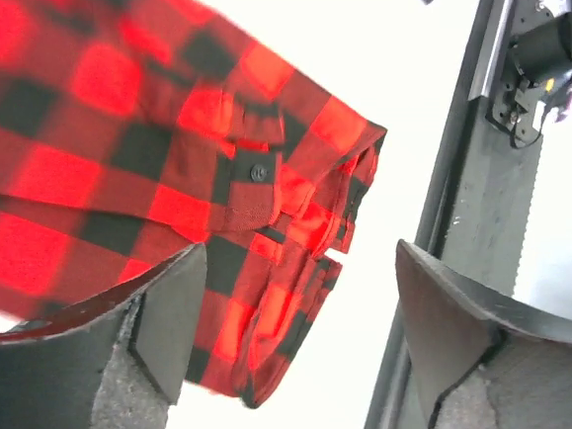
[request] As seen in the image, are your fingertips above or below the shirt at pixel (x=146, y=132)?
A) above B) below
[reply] B) below
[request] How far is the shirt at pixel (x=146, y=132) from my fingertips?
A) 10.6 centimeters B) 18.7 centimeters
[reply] B) 18.7 centimeters
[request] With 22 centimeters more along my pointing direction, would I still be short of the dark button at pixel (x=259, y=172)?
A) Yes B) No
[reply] B) No
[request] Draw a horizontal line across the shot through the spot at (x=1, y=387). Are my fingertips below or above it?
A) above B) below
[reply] A) above
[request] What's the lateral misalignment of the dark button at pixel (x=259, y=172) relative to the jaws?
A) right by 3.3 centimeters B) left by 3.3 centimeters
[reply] B) left by 3.3 centimeters
